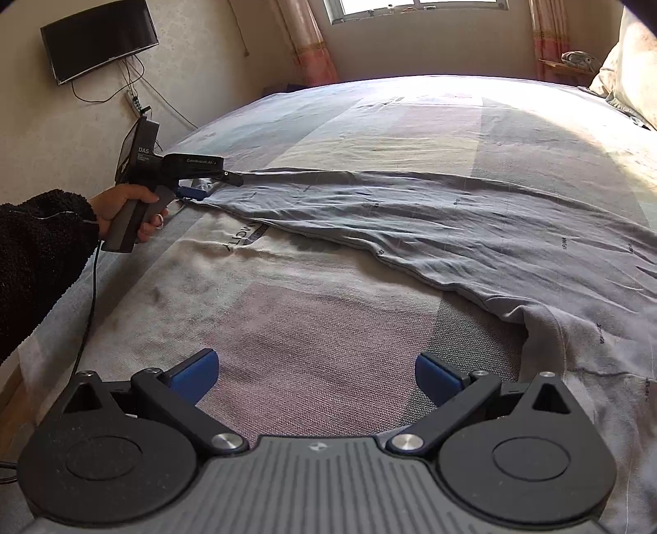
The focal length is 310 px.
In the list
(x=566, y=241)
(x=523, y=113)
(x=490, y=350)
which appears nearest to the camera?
(x=490, y=350)

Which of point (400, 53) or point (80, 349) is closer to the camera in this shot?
point (80, 349)

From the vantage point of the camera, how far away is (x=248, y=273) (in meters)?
0.294

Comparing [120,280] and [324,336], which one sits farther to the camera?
[120,280]

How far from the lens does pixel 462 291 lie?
0.655 ft

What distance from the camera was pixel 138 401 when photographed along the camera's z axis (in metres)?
0.075

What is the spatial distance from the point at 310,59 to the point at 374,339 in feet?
8.196

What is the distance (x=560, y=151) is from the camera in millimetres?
321

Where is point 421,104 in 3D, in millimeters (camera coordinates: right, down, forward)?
(243, -421, 609)

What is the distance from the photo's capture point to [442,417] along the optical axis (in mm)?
64

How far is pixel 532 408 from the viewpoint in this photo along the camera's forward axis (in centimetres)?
6.2

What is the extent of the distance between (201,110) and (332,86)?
1.053 m

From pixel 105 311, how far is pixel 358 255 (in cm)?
31.8

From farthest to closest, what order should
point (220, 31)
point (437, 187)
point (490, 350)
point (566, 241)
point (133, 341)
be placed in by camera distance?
point (220, 31), point (437, 187), point (133, 341), point (566, 241), point (490, 350)

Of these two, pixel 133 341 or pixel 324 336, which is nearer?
pixel 324 336

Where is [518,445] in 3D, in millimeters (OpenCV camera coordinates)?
(42, 34, 47)

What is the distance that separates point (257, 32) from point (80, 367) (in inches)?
108.15

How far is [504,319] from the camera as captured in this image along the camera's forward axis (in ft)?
0.550

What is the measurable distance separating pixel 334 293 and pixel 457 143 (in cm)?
32.9

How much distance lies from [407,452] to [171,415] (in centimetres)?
5.5

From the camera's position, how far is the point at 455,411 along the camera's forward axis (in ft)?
0.217

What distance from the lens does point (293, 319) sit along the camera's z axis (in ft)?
0.770

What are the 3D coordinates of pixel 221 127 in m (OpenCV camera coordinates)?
(-0.369, -0.589, 1.018)
